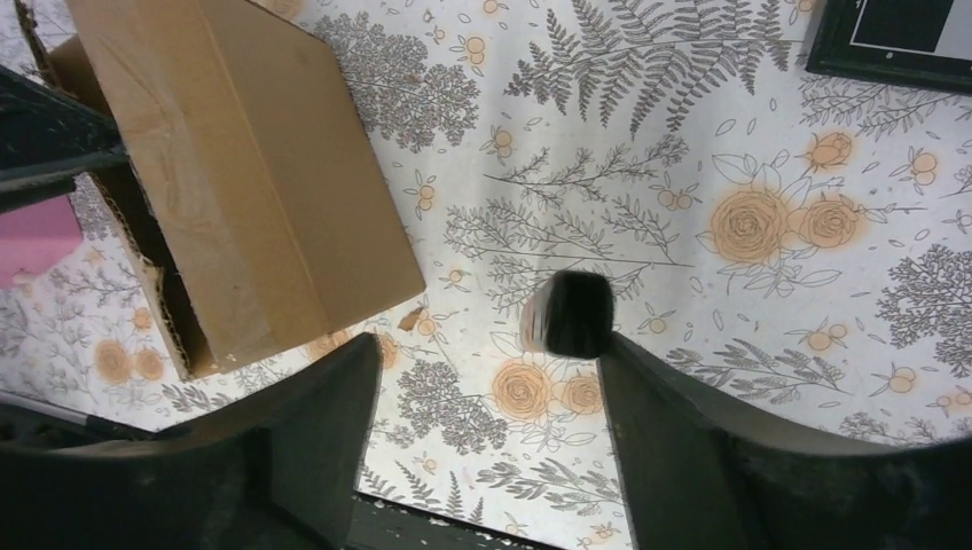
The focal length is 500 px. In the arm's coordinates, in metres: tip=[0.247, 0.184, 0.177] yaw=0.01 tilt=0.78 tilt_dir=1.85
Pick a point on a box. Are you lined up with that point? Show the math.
Box: at (281, 260)
Spot straight below the gripper: (561, 274)
Error right in the picture ~ -0.107 m
Error up in the picture ~ 0.019 m
Picture right, in the arm's axes = (cos(yaw), sin(yaw)) = (cos(0.01), sin(0.01)) = (1.000, 0.010)
Picture up, in the arm's axes = (-sin(yaw), cos(yaw)) = (-0.010, 1.000)
Move = error right * picture right + error up * picture up = -0.107 * (1.000, 0.010) + 0.019 * (-0.010, 1.000) = (-0.107, 0.018) m
Goal = tip + move = (0.247, 0.184) + (-0.107, 0.018) = (0.140, 0.202) m
Length of the move = sqrt((-0.107)**2 + 0.018**2) = 0.109 m
Lined up (within 0.02 m)? 0.109 >= 0.02, so no
